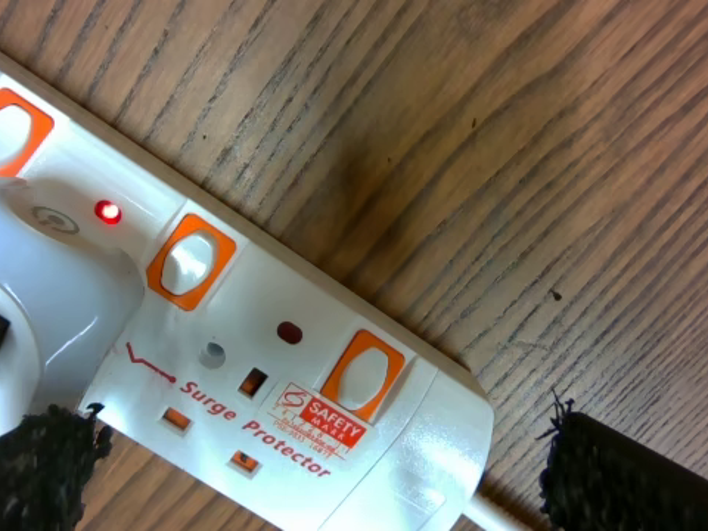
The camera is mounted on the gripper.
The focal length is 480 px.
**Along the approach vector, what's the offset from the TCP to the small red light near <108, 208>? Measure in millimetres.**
about 41 mm

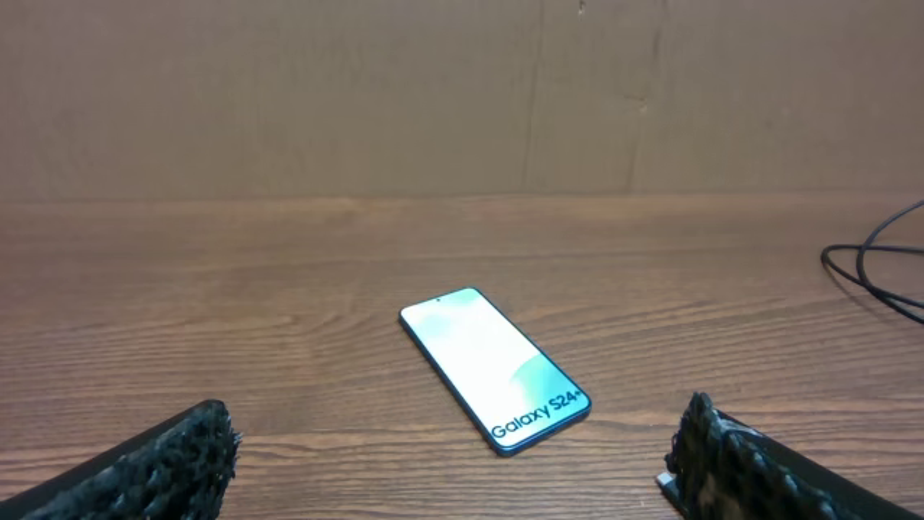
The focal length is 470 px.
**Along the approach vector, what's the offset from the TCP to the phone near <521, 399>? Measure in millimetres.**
about 167 mm

